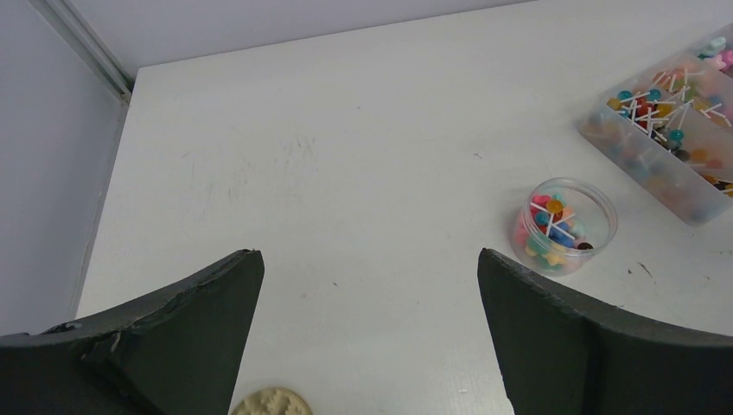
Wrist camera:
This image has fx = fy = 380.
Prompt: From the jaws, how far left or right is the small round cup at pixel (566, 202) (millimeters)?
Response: 199 mm to the right

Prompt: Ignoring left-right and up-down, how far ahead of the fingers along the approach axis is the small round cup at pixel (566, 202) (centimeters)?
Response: 17.0 cm

